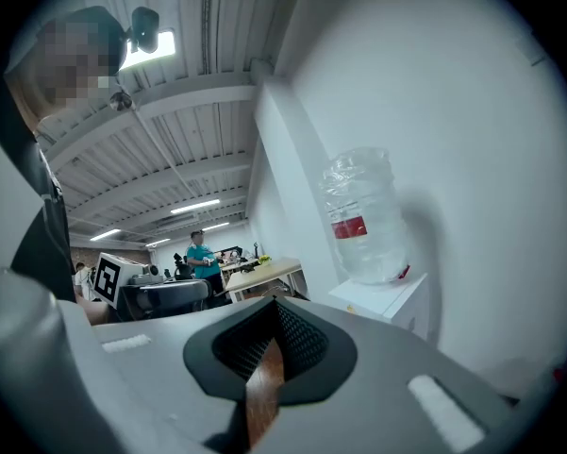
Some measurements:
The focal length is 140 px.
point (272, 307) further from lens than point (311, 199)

No

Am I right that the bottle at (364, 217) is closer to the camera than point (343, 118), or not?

Yes

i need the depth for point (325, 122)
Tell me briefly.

Looks like 91.1 cm.

